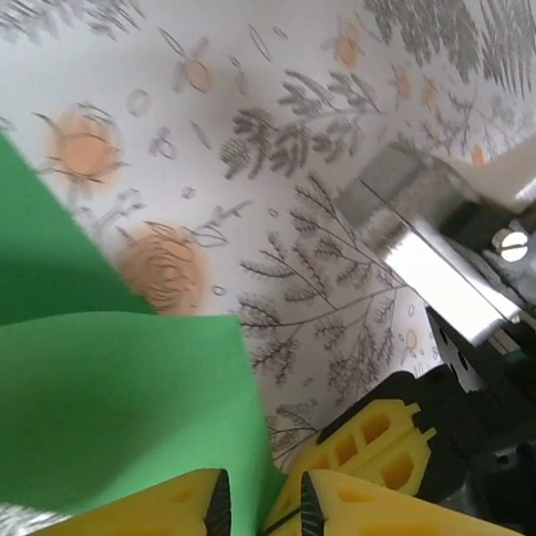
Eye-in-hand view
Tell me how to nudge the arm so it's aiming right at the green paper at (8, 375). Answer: Left 5.3 cm; up 1.4 cm.
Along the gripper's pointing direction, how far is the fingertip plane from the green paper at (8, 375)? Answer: 1.7 cm.
